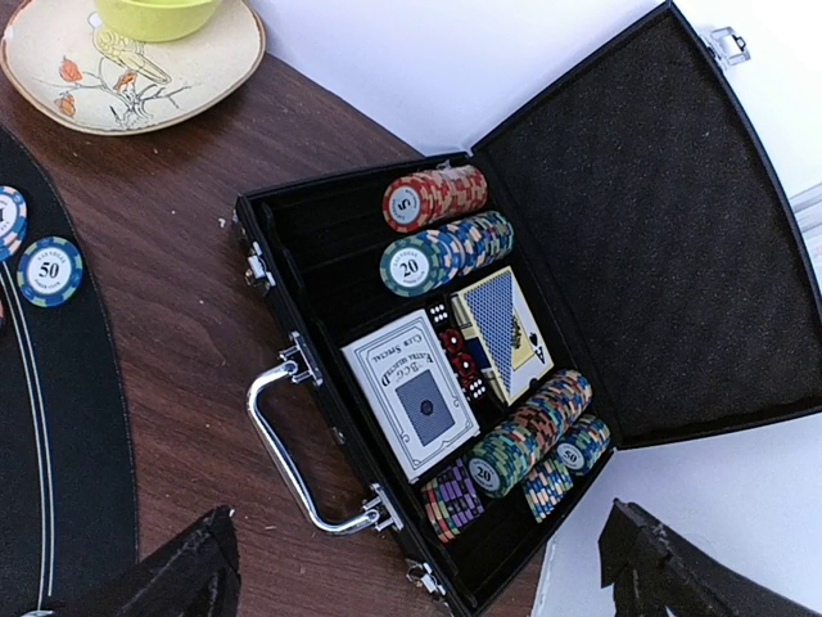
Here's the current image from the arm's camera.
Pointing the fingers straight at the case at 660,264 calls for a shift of 6.9 inches to the right and 0.0 inches up.
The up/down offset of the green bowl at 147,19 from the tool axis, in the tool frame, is 6.9 inches up.
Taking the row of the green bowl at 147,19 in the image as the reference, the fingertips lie below it.
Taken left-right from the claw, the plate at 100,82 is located 8.5 inches to the left.
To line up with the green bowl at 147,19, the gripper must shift left.
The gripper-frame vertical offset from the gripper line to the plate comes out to 5.5 inches up.
